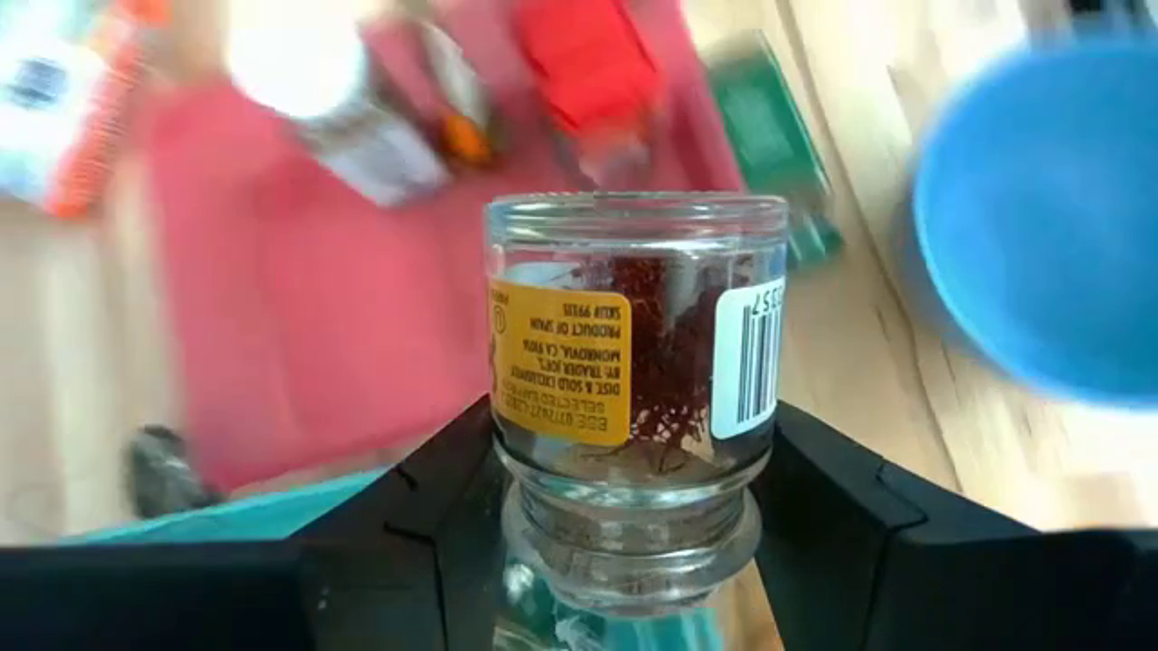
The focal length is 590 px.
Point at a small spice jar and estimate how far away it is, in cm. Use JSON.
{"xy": [637, 277], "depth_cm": 6.8}
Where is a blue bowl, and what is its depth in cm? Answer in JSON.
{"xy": [1035, 196], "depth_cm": 27.5}
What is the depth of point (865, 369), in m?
0.286
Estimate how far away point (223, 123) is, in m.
0.298
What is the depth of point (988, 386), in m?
0.280
